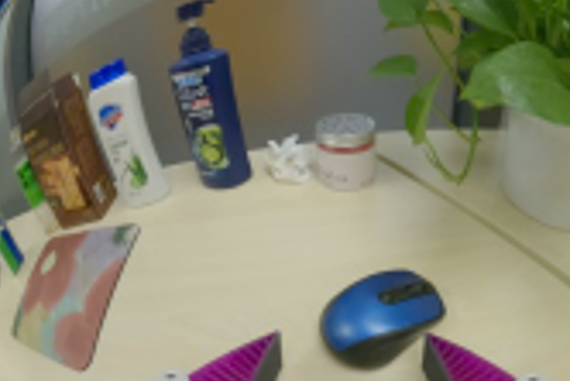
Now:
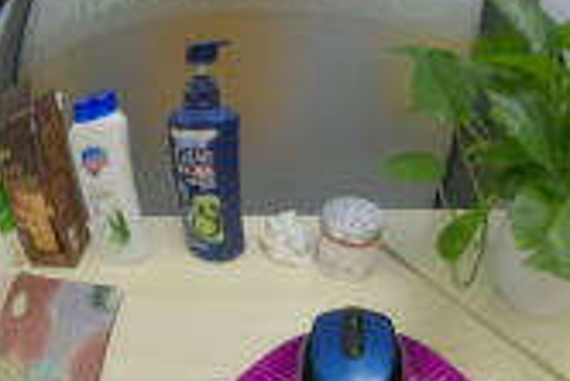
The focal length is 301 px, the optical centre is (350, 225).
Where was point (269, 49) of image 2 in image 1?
[262, 3]
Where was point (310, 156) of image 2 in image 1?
[317, 92]
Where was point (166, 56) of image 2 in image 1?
[170, 27]
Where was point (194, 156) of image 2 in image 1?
[192, 92]
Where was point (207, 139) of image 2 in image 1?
[201, 75]
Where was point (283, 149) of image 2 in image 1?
[290, 89]
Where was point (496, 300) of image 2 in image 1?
[507, 207]
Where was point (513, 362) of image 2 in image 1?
[525, 269]
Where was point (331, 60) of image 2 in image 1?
[321, 1]
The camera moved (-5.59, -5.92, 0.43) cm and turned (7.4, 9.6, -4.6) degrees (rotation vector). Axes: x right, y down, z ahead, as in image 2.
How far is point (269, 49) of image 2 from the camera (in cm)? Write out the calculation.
In image 1: (262, 3)
Lens distortion: too large to triangulate
Depth ≈ 37.1 cm
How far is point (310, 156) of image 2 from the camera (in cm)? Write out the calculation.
In image 1: (317, 92)
Lens distortion: too large to triangulate
Depth ≈ 49.2 cm
